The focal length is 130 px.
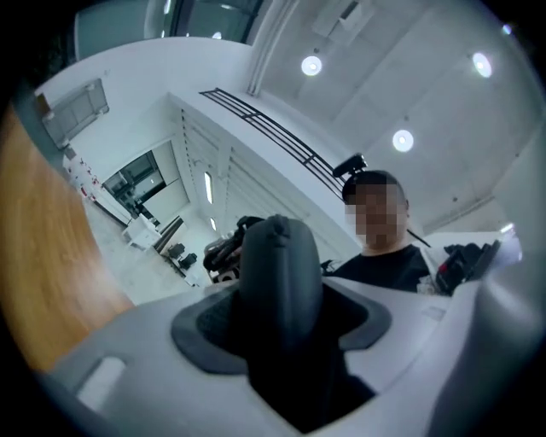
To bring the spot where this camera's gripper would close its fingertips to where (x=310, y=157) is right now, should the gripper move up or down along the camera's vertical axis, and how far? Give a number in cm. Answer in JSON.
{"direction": "up", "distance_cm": 110.4}

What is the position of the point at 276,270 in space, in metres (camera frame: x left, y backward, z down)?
(0.001, -0.079, 0.035)

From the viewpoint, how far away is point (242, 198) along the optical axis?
8.930 ft

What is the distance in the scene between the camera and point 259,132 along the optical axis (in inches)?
67.52

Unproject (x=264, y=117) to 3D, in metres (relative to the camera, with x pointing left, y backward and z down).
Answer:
(0.296, -2.261, -2.038)

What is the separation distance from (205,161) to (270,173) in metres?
2.058

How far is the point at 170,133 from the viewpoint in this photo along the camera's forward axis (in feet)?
7.233

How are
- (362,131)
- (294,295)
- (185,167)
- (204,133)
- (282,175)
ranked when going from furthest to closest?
1. (185,167)
2. (362,131)
3. (204,133)
4. (282,175)
5. (294,295)

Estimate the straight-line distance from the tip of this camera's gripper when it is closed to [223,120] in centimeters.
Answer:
221.5

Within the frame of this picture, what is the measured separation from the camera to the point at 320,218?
5.819 ft

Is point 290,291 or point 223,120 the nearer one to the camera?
point 290,291

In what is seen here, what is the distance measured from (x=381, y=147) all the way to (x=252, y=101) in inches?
146.15

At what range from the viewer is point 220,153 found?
6.696 feet

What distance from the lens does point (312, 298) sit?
0.256ft

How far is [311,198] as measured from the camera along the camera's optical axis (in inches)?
63.29

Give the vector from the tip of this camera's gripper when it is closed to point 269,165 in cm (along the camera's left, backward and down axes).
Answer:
(12.5, -145.5, -70.1)

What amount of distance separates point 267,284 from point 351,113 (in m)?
4.152

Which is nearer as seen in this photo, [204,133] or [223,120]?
[223,120]

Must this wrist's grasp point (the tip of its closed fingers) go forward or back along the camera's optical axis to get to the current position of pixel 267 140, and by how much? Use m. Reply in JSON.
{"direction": "forward", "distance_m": 1.597}

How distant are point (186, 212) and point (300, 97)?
5.671 m

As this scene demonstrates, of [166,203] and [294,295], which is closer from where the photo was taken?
[294,295]

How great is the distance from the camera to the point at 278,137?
6.874 ft

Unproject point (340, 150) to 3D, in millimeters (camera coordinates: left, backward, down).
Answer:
(-1738, -3154, -1825)

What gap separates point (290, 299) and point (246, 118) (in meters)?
2.799

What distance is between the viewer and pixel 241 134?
61.39 inches

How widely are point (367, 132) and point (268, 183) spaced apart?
123.08 inches

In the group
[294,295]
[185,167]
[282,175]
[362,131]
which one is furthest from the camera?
[185,167]
